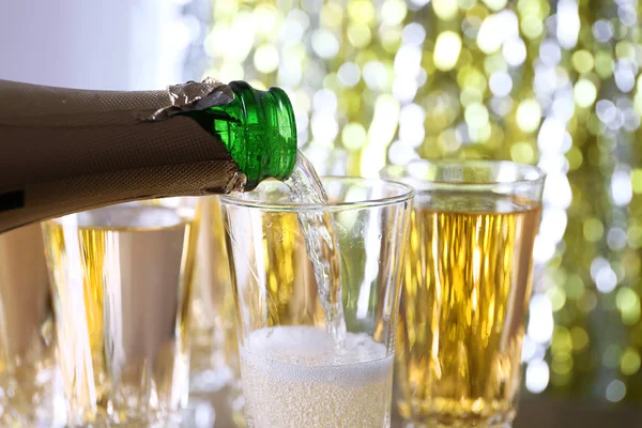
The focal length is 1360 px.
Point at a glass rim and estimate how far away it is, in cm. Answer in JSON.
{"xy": [330, 205], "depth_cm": 43.5}
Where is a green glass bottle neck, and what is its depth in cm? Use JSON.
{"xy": [255, 132], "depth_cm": 45.8}
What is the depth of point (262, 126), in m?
0.459
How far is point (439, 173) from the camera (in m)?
0.546
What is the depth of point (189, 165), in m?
0.456
